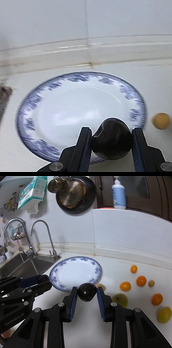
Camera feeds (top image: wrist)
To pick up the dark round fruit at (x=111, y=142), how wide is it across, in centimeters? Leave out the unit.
2.5
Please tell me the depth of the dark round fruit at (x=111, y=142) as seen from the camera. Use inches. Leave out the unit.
4.3
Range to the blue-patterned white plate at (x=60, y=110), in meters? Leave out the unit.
0.309
